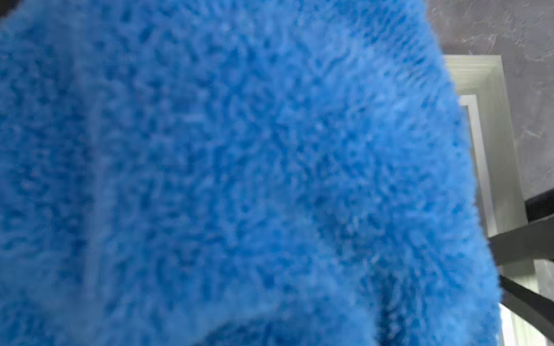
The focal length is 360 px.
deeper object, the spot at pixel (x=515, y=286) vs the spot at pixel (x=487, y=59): The spot at pixel (x=487, y=59).
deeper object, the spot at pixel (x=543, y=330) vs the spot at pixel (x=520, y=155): The spot at pixel (x=520, y=155).
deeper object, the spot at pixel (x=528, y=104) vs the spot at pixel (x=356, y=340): The spot at pixel (x=528, y=104).
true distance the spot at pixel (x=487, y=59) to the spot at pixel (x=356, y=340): 17.2 cm.
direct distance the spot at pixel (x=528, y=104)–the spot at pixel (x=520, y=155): 2.9 cm.
